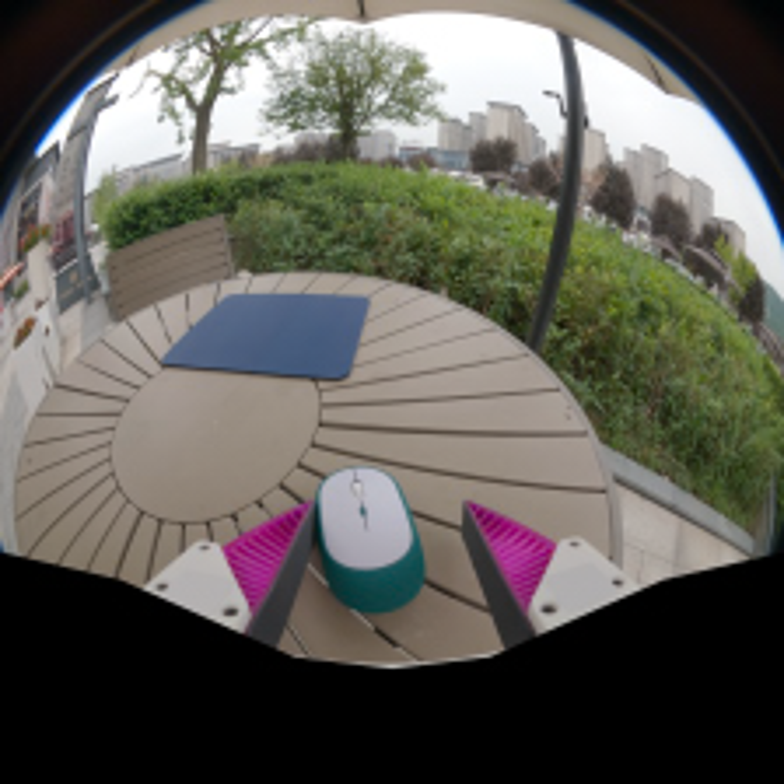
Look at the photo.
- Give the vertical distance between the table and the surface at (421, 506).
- Its height is 0 millimetres.
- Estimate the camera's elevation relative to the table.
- The camera is at 198 millimetres.
